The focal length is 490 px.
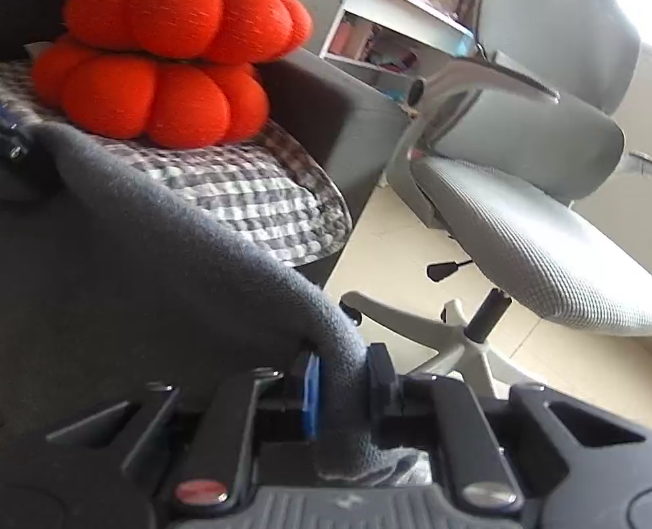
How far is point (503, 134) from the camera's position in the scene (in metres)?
0.86

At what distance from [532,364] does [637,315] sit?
750mm

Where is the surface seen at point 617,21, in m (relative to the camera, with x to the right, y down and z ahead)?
(0.687, -0.565, 0.902)

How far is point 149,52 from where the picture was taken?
2.012 ft

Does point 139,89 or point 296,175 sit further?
point 296,175

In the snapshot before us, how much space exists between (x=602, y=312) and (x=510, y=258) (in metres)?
0.16

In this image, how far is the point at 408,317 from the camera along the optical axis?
1035 millimetres

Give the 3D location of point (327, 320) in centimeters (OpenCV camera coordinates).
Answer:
(0.0, 1.4, 12.5)

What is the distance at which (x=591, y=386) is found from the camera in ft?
4.41

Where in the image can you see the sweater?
(111, 258)

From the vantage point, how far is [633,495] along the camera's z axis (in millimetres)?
50

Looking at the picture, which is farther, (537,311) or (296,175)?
(296,175)

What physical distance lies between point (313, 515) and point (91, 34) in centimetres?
67.9

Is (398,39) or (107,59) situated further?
(398,39)

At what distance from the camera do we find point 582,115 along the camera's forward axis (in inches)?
34.63

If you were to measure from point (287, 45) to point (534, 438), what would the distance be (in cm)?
68.7

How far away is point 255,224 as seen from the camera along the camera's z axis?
641 mm

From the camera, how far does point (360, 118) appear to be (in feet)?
2.34
